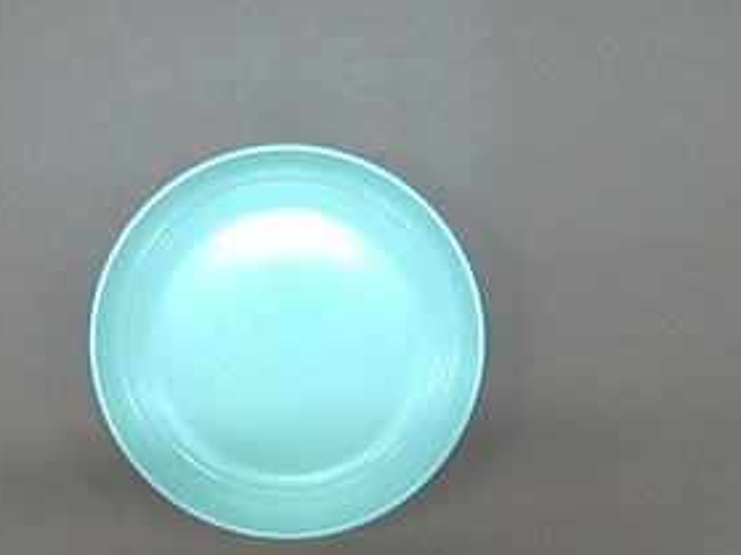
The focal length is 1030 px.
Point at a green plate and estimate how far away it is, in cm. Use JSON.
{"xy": [285, 343], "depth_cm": 53.5}
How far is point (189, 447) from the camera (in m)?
0.536
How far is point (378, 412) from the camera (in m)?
0.538
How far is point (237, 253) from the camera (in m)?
0.527
